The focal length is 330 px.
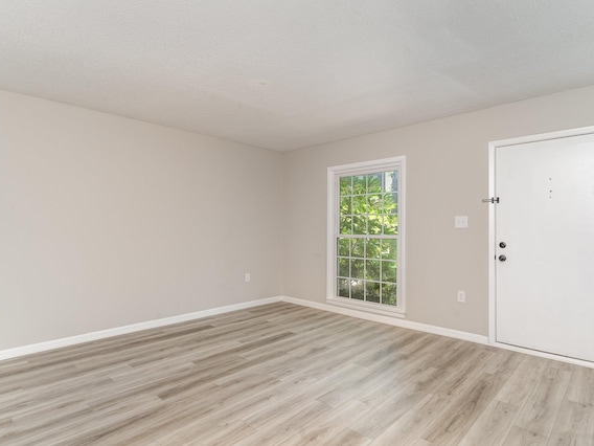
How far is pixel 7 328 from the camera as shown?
3.24 meters

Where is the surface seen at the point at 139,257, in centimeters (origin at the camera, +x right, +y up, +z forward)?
(-189, -41, 409)

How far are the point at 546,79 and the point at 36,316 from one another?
521 centimetres

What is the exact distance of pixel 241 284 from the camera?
200 inches

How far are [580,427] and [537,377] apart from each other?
2.36ft

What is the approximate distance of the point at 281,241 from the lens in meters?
5.69

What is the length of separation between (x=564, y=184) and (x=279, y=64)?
2.81m

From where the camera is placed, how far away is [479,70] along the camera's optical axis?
8.70 feet

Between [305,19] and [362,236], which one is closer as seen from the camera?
[305,19]

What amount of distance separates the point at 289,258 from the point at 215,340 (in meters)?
2.21

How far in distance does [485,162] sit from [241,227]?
3371 millimetres

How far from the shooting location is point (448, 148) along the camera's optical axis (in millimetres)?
3773

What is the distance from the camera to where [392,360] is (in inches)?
120

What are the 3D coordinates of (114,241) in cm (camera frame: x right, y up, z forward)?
(-209, -21, 390)

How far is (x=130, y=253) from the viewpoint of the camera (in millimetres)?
4017

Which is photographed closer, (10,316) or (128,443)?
(128,443)

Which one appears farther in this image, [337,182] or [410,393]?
[337,182]

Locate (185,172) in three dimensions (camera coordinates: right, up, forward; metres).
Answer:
(-1.48, 0.68, 4.49)

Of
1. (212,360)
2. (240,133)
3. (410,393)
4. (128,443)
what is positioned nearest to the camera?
(128,443)

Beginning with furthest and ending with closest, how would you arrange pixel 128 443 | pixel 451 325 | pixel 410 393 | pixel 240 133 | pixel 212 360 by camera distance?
1. pixel 240 133
2. pixel 451 325
3. pixel 212 360
4. pixel 410 393
5. pixel 128 443

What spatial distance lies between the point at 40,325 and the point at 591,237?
5276 mm

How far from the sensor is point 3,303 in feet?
10.6

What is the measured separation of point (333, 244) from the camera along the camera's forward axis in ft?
16.5
